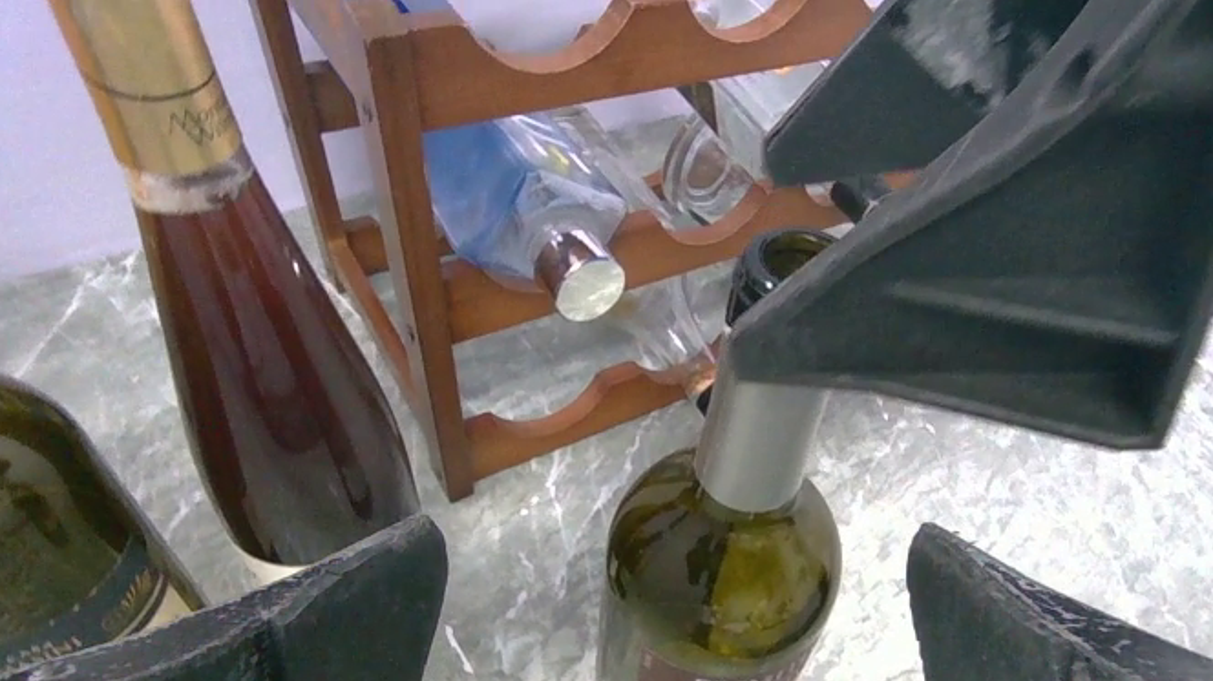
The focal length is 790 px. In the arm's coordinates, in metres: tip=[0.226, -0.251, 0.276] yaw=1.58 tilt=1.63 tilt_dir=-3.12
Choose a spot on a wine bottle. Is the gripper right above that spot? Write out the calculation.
Wine bottle: pixel (61, 577)
Spot straight below the gripper: below the picture
Gap right in the picture ≈ -0.177 m
Gap up in the picture ≈ 0.039 m
Picture right, in the arm's axes = (cos(yaw), sin(yaw)) = (cos(1.58), sin(1.58)) = (-0.009, 1.000)
Picture up, in the arm's axes = (-sin(yaw), cos(yaw)) = (-1.000, -0.009)
Move = gap right × picture right + gap up × picture up = -0.177 × (-0.009, 1.000) + 0.039 × (-1.000, -0.009) = (-0.037, -0.177) m
Target = tip + move = (0.226, -0.251) + (-0.037, -0.177) = (0.189, -0.428) m
Length of the move = √((-0.037)² + (-0.177)²) = 0.181 m
Lined up (within 0.02 m)? 0.181 ≥ 0.02, so no
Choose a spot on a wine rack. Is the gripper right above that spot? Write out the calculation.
Wine rack: pixel (410, 79)
Spot straight below the gripper: below the picture
Gap right in the picture ≈ -0.100 m
Gap up in the picture ≈ 0.192 m
Picture right, in the arm's axes = (cos(yaw), sin(yaw)) = (cos(1.58), sin(1.58)) = (-0.009, 1.000)
Picture up, in the arm's axes = (-sin(yaw), cos(yaw)) = (-1.000, -0.009)
Move = gap right × picture right + gap up × picture up = -0.100 × (-0.009, 1.000) + 0.192 × (-1.000, -0.009) = (-0.191, -0.102) m
Target = tip + move = (0.226, -0.251) + (-0.191, -0.102) = (0.035, -0.353) m
Length of the move = √((-0.191)² + (-0.102)²) = 0.217 m
Lined up (within 0.02 m)? 0.217 ≥ 0.02, so no
